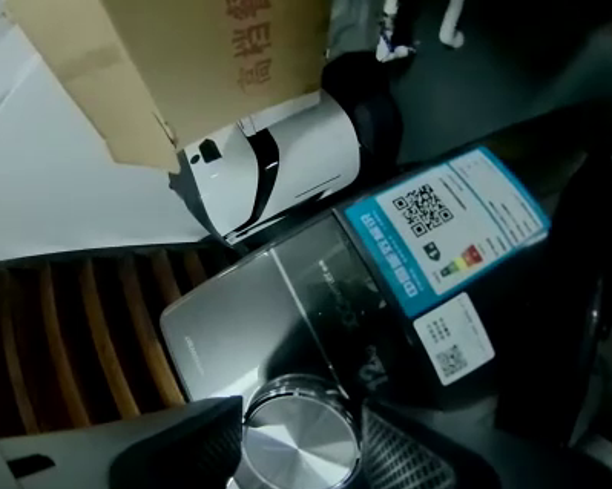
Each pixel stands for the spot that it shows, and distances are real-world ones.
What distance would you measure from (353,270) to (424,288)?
0.120 feet

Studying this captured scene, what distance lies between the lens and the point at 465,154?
128mm

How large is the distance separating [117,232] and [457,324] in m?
1.836

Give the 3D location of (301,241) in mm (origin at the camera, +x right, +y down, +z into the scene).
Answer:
(-2, -2, 126)

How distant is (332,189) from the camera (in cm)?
124.0

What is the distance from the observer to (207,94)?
1.482ft

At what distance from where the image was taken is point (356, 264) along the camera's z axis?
0.385 ft

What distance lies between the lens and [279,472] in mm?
80

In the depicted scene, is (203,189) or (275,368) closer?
(275,368)

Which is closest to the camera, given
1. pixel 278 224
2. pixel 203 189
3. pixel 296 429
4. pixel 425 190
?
pixel 296 429

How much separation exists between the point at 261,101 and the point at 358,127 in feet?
1.803

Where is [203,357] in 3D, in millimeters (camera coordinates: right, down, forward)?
(-61, 65, 117)

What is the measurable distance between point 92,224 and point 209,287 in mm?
1643

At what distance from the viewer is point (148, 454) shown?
0.126 feet

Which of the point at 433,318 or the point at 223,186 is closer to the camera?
the point at 433,318

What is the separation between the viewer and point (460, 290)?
0.102 m

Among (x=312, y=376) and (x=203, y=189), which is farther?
(x=203, y=189)

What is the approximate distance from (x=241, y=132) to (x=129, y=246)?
1227mm

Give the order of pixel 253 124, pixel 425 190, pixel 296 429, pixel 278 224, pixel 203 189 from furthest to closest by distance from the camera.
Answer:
pixel 278 224 → pixel 203 189 → pixel 253 124 → pixel 425 190 → pixel 296 429

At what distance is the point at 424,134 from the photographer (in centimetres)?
93.5

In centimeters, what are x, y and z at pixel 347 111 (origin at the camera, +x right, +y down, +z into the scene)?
(18.3, -59.5, 98.8)

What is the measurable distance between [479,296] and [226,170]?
3.433 ft

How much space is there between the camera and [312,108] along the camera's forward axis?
0.964m
